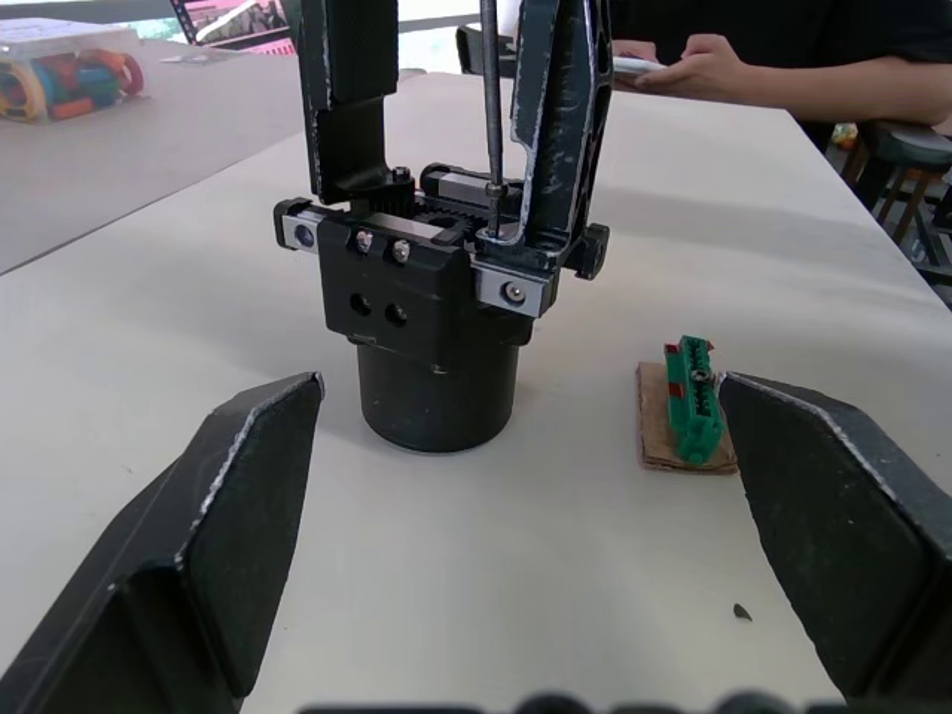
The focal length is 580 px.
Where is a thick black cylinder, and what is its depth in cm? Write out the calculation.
Position in the image: (424, 409)
Opposite edges: (362, 399), (512, 397)
Apparent size = sqrt((512 - 362)^2 + (399 - 397)^2) = 150 px
Physical size: about 4.4 cm
Depth = focal length * physical size / apparent size = 580 * 4.4 / 150 = 17.0 cm
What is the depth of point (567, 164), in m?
0.121
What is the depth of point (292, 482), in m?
0.086
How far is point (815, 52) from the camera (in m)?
0.759
